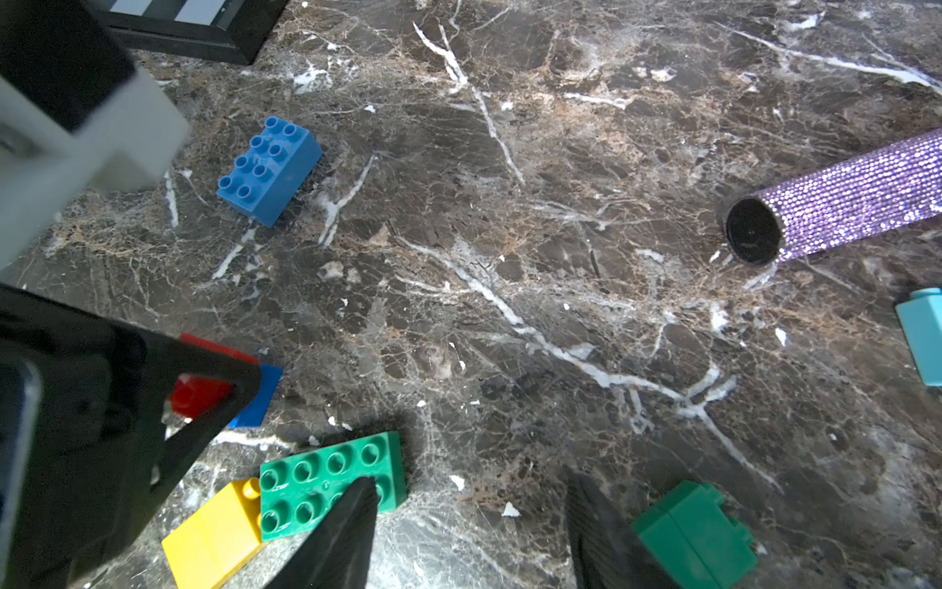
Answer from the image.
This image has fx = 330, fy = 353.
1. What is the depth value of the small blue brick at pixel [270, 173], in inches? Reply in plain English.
The small blue brick at pixel [270, 173] lies at roughly 8.2 in from the camera.
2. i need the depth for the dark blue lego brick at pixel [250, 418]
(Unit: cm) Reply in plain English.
From the viewpoint of this photo, the dark blue lego brick at pixel [250, 418] is 17.6 cm away.
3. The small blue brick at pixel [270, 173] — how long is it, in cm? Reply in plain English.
The physical length of the small blue brick at pixel [270, 173] comes to roughly 6.4 cm.
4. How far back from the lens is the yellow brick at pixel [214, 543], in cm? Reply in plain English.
Measured from the camera, the yellow brick at pixel [214, 543] is 15.8 cm away.
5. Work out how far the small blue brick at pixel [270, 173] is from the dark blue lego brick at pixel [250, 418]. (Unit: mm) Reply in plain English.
The Euclidean distance from the small blue brick at pixel [270, 173] to the dark blue lego brick at pixel [250, 418] measures 138 mm.
